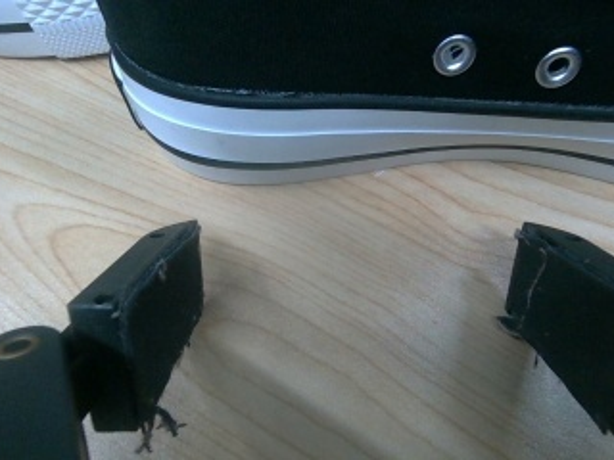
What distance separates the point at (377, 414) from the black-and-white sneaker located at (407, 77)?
around 2.9 in

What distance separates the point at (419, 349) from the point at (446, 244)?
around 1.2 in

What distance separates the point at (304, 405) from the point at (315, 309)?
around 0.9 in

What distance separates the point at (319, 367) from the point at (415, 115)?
around 2.5 in

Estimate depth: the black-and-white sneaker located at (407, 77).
around 3.5 in

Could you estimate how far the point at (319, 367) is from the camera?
around 3.8 in

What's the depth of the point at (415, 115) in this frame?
around 3.8 in

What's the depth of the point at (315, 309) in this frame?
around 4.1 in

